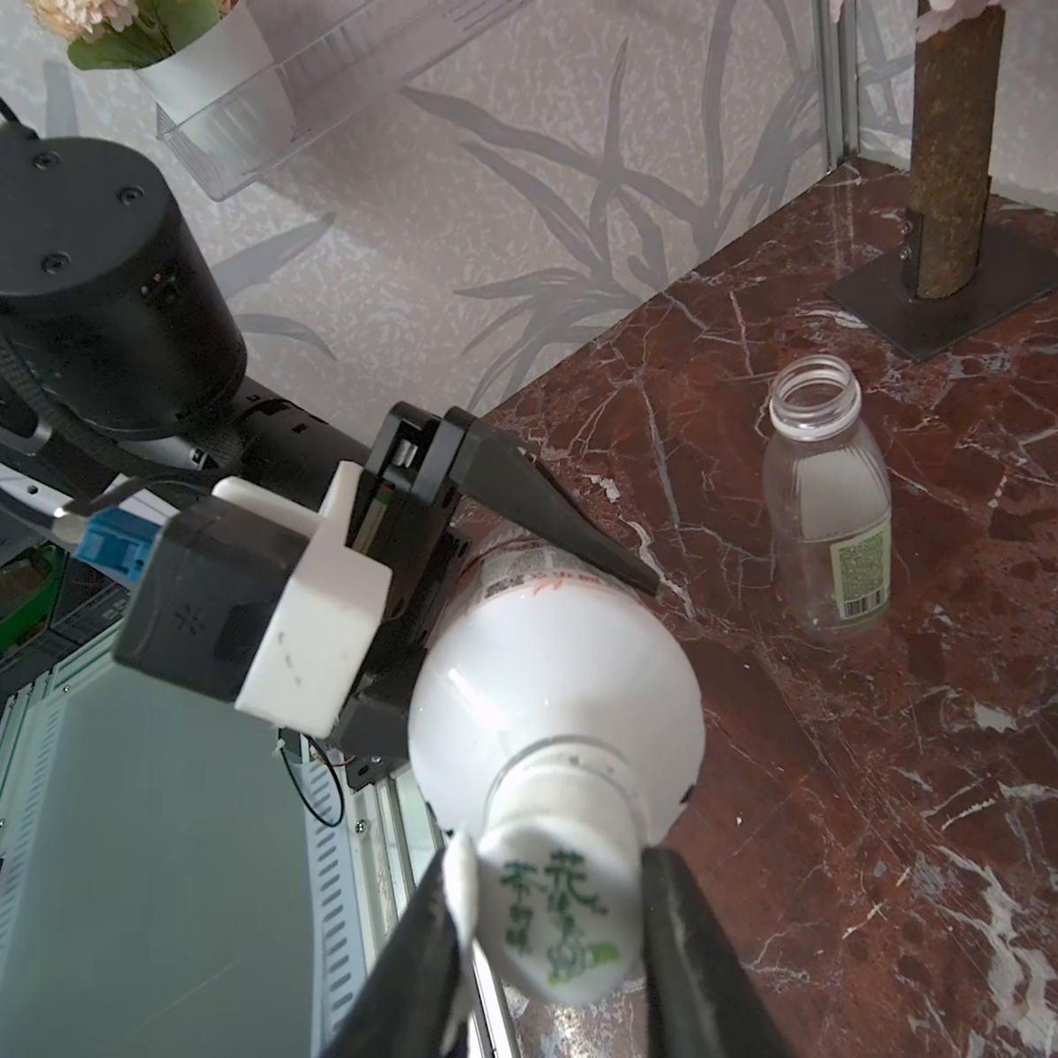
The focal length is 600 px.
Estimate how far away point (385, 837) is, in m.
0.469
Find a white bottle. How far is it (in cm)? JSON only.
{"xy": [551, 806], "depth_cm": 8.6}
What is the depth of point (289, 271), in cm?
64.1
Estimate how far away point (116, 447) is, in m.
0.206
